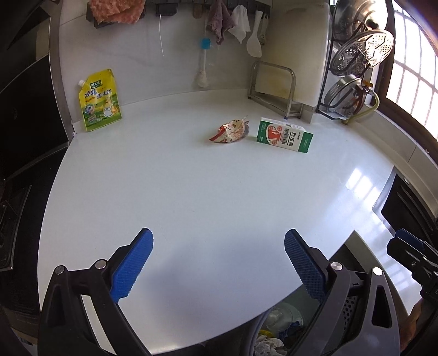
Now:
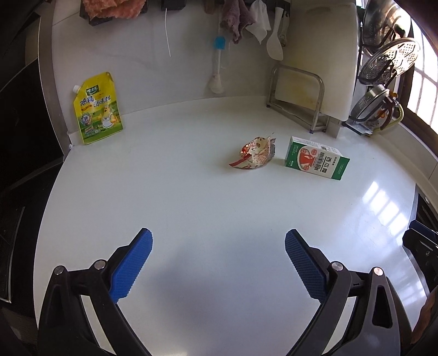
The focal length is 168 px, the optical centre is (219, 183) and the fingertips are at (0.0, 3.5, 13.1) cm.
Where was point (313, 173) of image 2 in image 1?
[281, 147]
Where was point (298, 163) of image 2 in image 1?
[267, 138]
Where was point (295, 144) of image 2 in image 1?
[263, 122]
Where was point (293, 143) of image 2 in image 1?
[261, 121]
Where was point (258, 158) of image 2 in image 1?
[233, 135]
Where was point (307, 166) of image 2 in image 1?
[275, 140]
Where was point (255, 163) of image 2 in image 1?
[230, 137]
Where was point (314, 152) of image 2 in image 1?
[280, 129]
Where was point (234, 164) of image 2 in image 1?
[213, 139]
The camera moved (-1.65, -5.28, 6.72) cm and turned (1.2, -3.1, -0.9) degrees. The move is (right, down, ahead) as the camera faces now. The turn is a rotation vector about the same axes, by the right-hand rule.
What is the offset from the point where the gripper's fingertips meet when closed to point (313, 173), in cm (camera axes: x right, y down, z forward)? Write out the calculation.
Match in image 1: (281, 147)
Lens distortion: too large to triangulate
Depth ~ 27.8 cm
Right of the camera ~ 17.6 cm
Down from the camera ~ -1.8 cm
Offset = (right, down, depth) - fingertips = (17.6, -1.8, 27.8) - (0.0, 3.5, 13.1) = (17.6, -5.3, 14.7) cm
Would the fingertips close on that exact spot? no
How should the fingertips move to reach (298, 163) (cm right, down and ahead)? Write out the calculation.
Match in image 1: (267, 138)
Lens distortion: too large to triangulate
Depth ~ 27.7 cm
Right of the camera ~ 14.3 cm
Down from the camera ~ -3.6 cm
Offset = (right, down, depth) - fingertips = (14.3, -3.6, 27.7) - (0.0, 3.5, 13.1) = (14.3, -7.1, 14.6) cm
Would the fingertips close on that exact spot? no
